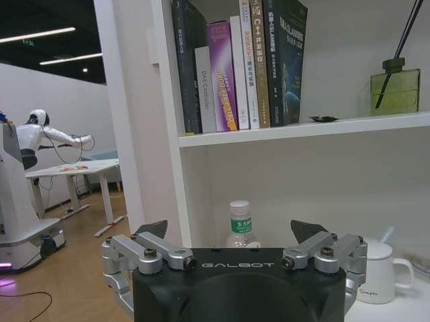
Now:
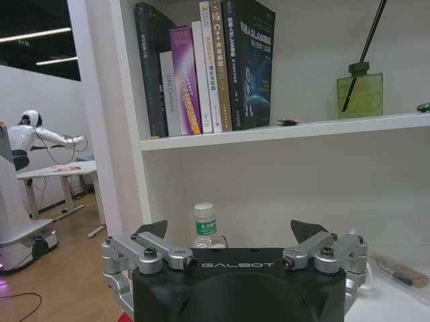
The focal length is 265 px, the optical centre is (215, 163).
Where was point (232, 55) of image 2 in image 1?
[272, 50]
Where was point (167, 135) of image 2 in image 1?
[201, 132]
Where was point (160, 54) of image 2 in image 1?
[196, 49]
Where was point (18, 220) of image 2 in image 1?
[26, 219]
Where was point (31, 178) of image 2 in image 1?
[37, 178]
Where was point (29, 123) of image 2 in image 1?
[36, 122]
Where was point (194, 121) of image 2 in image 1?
[230, 117]
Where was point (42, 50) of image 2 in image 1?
[46, 50]
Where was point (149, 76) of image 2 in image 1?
[185, 72]
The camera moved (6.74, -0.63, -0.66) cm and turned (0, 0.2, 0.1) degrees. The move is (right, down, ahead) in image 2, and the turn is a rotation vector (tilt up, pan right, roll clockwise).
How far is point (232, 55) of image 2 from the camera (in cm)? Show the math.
In image 1: (272, 50)
Lens distortion: small
With the camera's turn undone = (272, 50) rotated by (0, -0.2, -0.1) degrees = (271, 50)
Shift in x = 271 - 232 = 39 px
Pixels from centre = 271 - 215 = 56 px
Depth = (focal length * move right - pixels from centre * move ahead) / shift = (265 * 6.74 - 56 * (-0.66)) / 39 = (1786.1 - (-36.96)) / 39 = 1823.06 / 39 = 46.7 cm
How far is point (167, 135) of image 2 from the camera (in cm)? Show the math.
In image 1: (201, 132)
Lens distortion: small
With the camera's turn undone = (201, 132) rotated by (0, -0.2, -0.1) degrees = (200, 132)
Shift in x = 200 - 167 = 33 px
Pixels from centre = 200 - 215 = -15 px
Depth = (focal length * move right - pixels from centre * move ahead) / shift = (265 * 6.74 - (-15) * (-0.66)) / 33 = (1786.1 - 9.9) / 33 = 1776.2 / 33 = 53.8 cm
